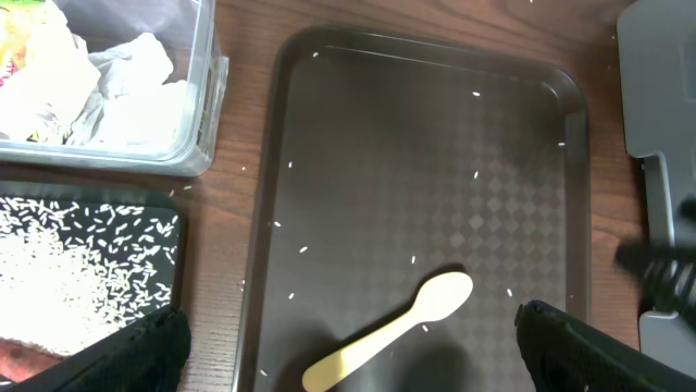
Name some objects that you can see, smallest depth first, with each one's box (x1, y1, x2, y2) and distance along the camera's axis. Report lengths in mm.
black tray: [0, 181, 187, 306], 274 mm
clear plastic container: [0, 0, 228, 176], 281 mm
wooden spoon: [302, 272, 473, 392], 300 mm
black tray: [233, 27, 589, 392], 317 mm
gray plastic case: [618, 0, 696, 376], 338 mm

